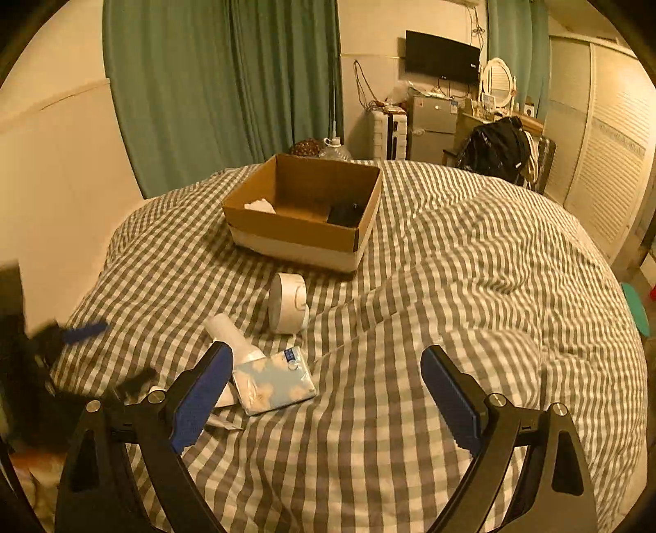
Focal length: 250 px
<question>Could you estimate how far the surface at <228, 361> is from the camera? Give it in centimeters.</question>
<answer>10.2 cm.</answer>
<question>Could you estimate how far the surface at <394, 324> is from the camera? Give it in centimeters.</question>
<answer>24.4 cm.</answer>
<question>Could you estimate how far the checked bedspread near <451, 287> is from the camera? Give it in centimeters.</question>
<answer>26.2 cm.</answer>
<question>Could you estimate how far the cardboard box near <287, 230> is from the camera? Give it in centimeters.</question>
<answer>33.6 cm.</answer>
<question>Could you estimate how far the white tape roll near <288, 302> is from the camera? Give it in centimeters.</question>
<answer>27.8 cm.</answer>
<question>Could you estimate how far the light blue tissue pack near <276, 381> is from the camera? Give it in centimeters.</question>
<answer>21.4 cm.</answer>
